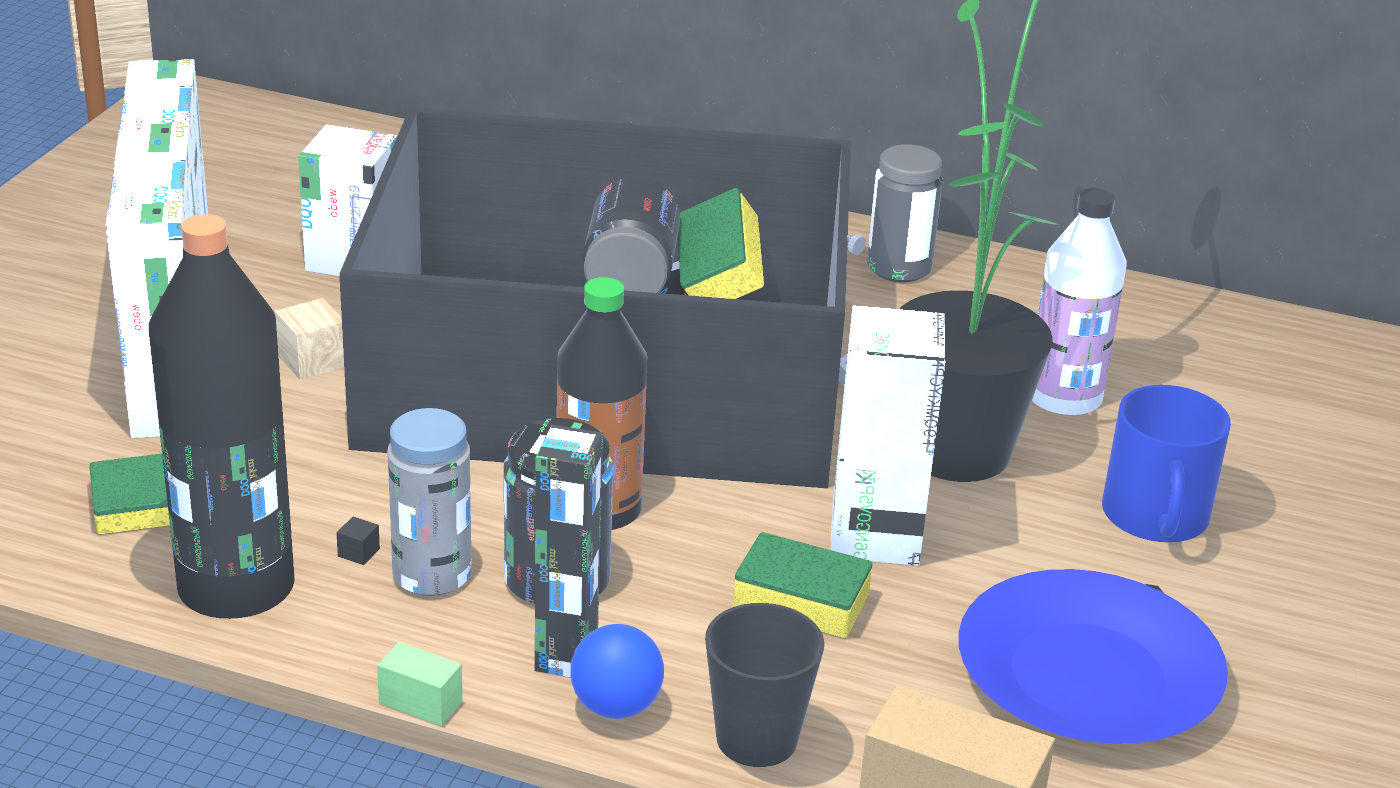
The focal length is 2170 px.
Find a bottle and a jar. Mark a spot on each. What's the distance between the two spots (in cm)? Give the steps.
Bottle: at (1081, 307), depth ≈ 184.3 cm
Jar: at (633, 235), depth ≈ 183.0 cm
Gap in the image plane ≈ 38.5 cm
Depth gap = 184.3 − 183.0 = 1.3 cm
Straight-line distance = √(gap in the image plane² + depth gap²) = √(38.5² + 1.3²) = 38.5 cm
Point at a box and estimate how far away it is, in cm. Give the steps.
Position in the image: (338, 191)
Edge pixels: (304, 249), (355, 129)
Apparent size = √((355 − 304)² + (249 − 129)²) = 130 px
Actual size ≈ 12.2 cm
Distance from the camera = focal length × actual size ÷ apparent size = 2170 × 12.2 ÷ 130 = 203.6 cm
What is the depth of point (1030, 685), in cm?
159.4
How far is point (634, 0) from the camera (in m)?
2.156
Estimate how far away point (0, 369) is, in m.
1.886
